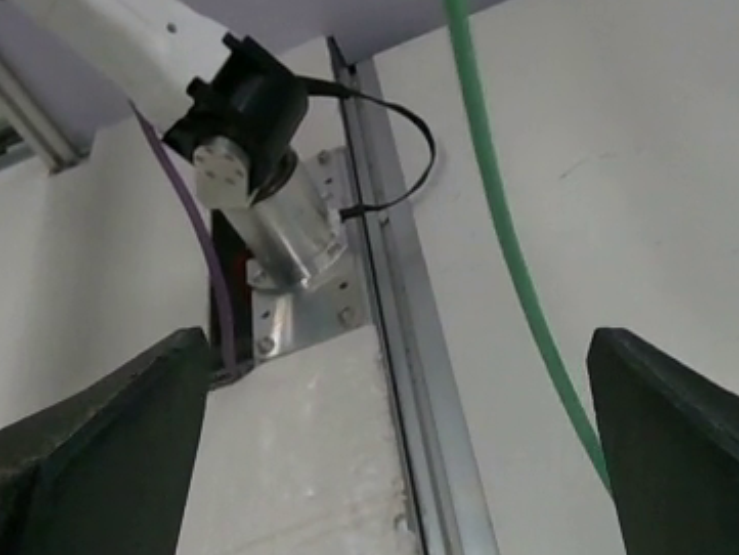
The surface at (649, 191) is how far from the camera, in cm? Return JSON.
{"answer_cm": 52.8}
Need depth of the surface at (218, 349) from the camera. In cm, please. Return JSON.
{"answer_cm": 57.9}
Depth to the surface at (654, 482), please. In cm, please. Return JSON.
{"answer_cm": 11.5}
